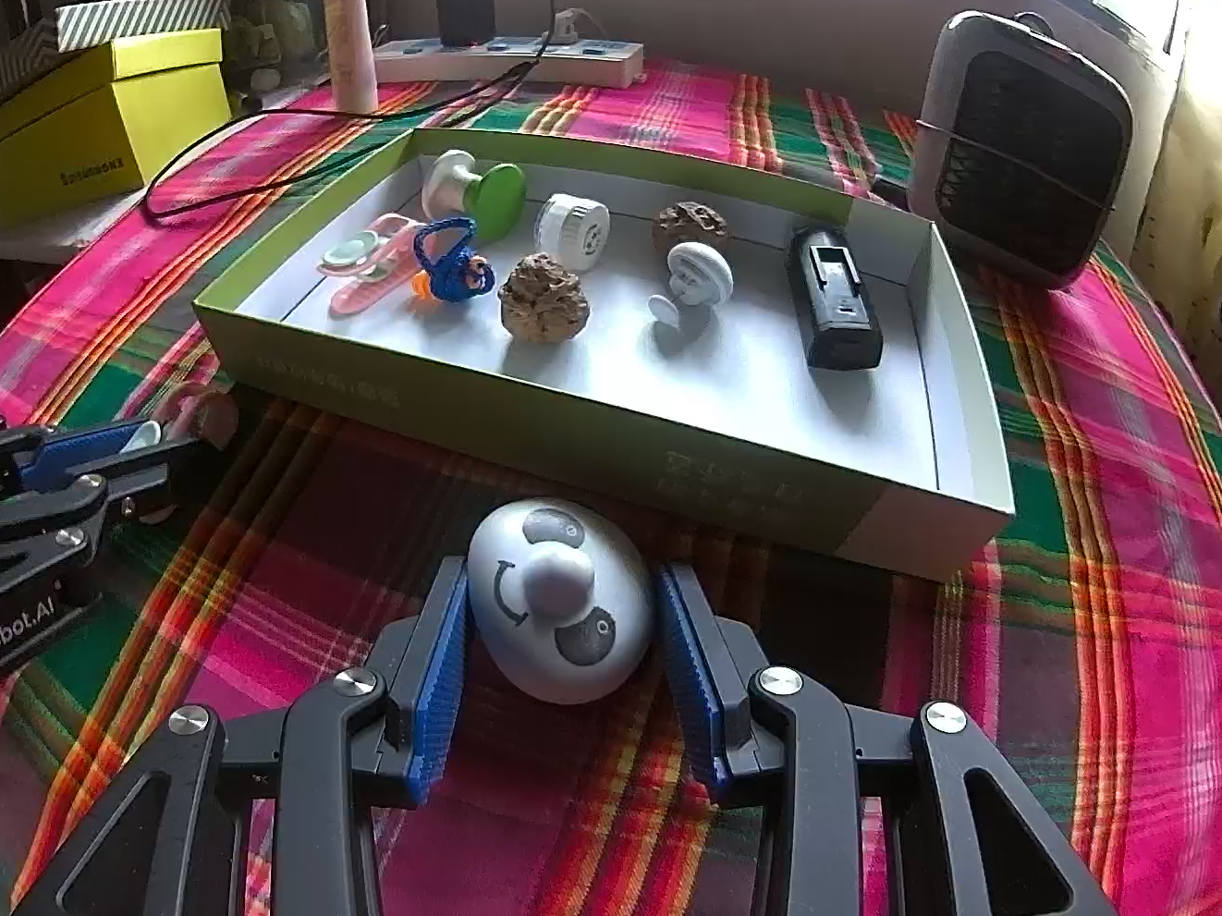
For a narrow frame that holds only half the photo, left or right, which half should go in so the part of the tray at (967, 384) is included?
Right
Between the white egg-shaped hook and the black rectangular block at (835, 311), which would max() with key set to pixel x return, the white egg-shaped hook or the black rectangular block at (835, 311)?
The black rectangular block
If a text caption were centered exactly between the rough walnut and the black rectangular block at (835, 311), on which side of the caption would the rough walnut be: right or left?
Left
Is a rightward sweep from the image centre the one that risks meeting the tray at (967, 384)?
Yes
